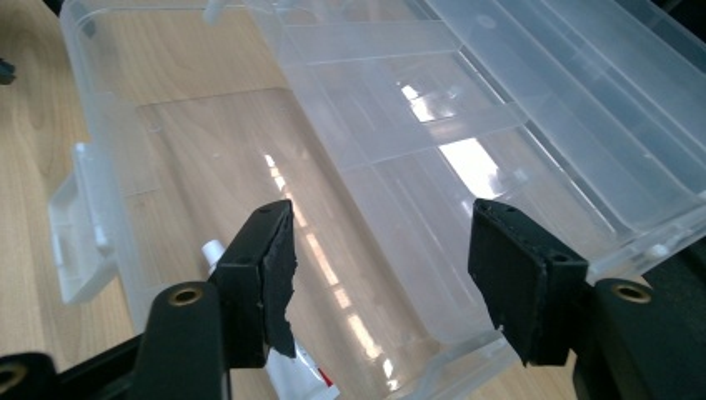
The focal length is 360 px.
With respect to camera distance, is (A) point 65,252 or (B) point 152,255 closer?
(A) point 65,252

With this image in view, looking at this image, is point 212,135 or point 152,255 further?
point 212,135

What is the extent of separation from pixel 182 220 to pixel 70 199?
0.08 m

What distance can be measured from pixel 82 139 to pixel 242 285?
1.002 feet

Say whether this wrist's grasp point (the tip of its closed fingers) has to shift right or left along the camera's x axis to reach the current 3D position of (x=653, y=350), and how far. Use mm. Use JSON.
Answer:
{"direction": "right", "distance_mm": 36}

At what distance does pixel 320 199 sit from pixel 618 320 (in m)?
0.27

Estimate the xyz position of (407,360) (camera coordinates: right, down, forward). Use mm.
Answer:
(41, 119, 267)

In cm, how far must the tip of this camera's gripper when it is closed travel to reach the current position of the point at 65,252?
18.8

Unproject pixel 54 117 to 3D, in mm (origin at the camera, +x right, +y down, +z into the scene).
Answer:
(-246, -68, 297)

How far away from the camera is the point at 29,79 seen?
0.31 meters

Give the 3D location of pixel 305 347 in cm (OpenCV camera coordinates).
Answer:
(-3.3, 10.3, 25.3)

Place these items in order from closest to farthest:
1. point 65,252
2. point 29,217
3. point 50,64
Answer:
point 65,252 → point 29,217 → point 50,64

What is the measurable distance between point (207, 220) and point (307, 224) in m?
0.08

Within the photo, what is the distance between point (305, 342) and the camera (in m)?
0.26

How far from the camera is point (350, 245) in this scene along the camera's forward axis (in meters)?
0.31

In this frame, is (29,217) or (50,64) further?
(50,64)

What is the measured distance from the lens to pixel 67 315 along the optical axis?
226mm

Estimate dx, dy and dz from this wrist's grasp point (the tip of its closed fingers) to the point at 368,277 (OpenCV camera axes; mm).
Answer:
(5, 56, 183)

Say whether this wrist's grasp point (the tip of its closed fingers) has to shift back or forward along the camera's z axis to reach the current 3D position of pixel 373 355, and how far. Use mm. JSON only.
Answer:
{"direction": "forward", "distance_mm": 150}

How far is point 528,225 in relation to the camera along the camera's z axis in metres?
0.09

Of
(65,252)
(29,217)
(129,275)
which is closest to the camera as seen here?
(129,275)

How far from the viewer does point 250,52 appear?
402 millimetres

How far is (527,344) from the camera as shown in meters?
0.08

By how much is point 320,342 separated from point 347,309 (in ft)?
0.10

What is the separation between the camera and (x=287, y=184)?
12.66 inches

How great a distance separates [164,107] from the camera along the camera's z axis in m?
0.33

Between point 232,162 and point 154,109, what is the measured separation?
0.09m
